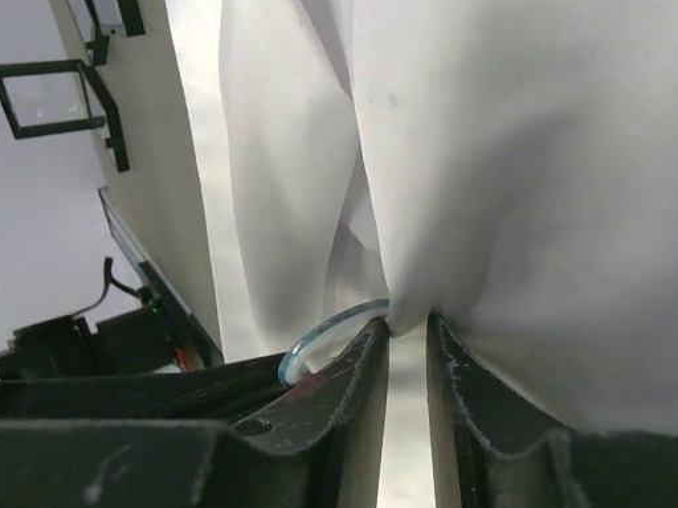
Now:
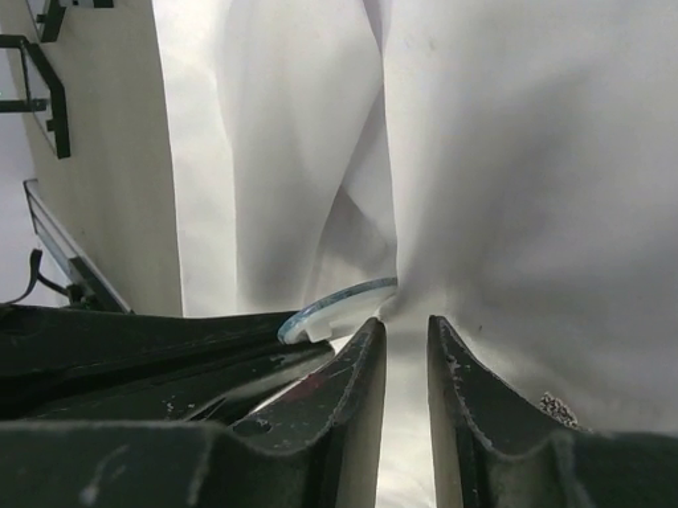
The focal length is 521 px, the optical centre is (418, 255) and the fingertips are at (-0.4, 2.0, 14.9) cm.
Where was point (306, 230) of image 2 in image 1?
[310, 262]
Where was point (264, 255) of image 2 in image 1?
[271, 285]
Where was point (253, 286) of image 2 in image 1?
[265, 314]
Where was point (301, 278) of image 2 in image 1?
[311, 306]
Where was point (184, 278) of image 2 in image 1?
[219, 301]
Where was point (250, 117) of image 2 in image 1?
[240, 167]
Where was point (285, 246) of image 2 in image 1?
[289, 277]
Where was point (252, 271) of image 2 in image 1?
[262, 300]
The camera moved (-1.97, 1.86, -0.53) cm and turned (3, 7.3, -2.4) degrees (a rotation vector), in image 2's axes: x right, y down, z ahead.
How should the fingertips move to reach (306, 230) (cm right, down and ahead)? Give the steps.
Same point in image 1: (310, 262)
Lens distortion: small
Without the rotation = (310, 262) rotated by (-3, -7.3, 2.4) degrees = (237, 284)
Parallax in x = 237 - 306 = -69 px
Pixels from centre = 237 - 418 = -181 px
Depth = (focal length * move right - pixels from centre * move ahead) / parallax = (521 * (-1.97) - (-181) * (-0.53)) / (-69) = (-1026.37 - 95.93) / (-69) = -1122.3 / (-69) = 16.3 cm
Right of the camera = (x - centre x) * depth / focal length = (306 - 418) * 16.3 / 521 = -3.5 cm
Down from the camera = (y - centre y) * depth / focal length = (230 - 255) * 16.3 / 521 = -0.8 cm
From the fingertips = (right, down, depth) - fingertips = (-3.5, -0.8, 16.3) - (-0.4, 2.0, 14.9) = (-3.1, -2.8, 1.4) cm
If I closed now, would that point be between the fingertips? no
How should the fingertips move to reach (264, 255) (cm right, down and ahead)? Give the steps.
Same point in image 1: (271, 285)
Lens distortion: small
Without the rotation = (271, 285) rotated by (-3, -7.3, 2.4) degrees = (194, 307)
Parallax in x = 194 - 264 = -70 px
Pixels from centre = 194 - 418 = -224 px
Depth = (focal length * move right - pixels from centre * move ahead) / parallax = (521 * (-1.97) - (-224) * (-0.53)) / (-70) = (-1026.37 - 118.72) / (-70) = -1145.09 / (-70) = 16.4 cm
Right of the camera = (x - centre x) * depth / focal length = (264 - 418) * 16.4 / 521 = -4.8 cm
Down from the camera = (y - centre y) * depth / focal length = (255 - 255) * 16.4 / 521 = 0.0 cm
From the fingertips = (right, down, depth) - fingertips = (-4.8, 0.0, 16.4) - (-0.4, 2.0, 14.9) = (-4.4, -2.0, 1.5) cm
If I closed now, would that point be between the fingertips? no
